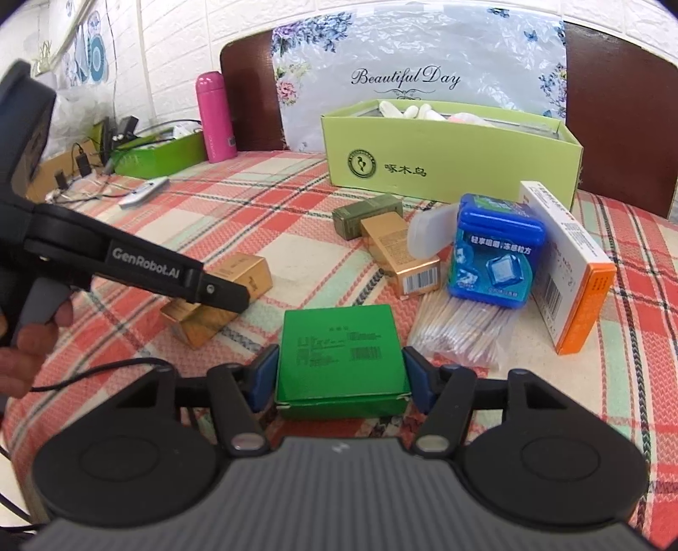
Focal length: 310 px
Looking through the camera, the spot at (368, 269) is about 0.237m away.
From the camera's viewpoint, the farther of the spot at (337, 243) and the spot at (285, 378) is the spot at (337, 243).
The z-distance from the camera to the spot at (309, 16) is 0.416m.
